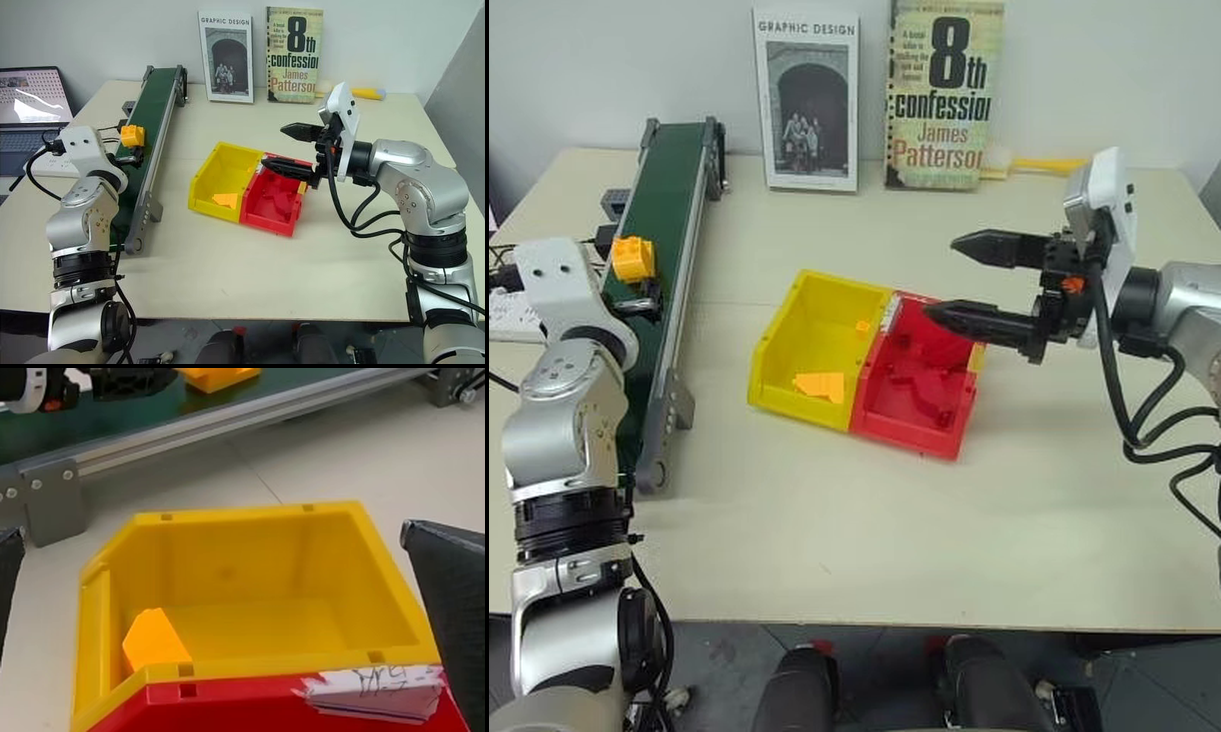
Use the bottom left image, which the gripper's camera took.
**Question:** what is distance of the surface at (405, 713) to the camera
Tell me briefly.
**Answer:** The range from the camera to the surface at (405, 713) is 263 mm.

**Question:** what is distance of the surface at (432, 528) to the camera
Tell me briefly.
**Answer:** The range from the camera to the surface at (432, 528) is 99 mm.

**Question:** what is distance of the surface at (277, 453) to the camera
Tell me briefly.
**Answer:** The range from the camera to the surface at (277, 453) is 531 mm.

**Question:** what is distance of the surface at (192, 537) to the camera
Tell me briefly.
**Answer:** The range from the camera to the surface at (192, 537) is 336 mm.

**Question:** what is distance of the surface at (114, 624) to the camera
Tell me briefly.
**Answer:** The range from the camera to the surface at (114, 624) is 305 mm.

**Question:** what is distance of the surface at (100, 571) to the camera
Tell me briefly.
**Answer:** The range from the camera to the surface at (100, 571) is 329 mm.

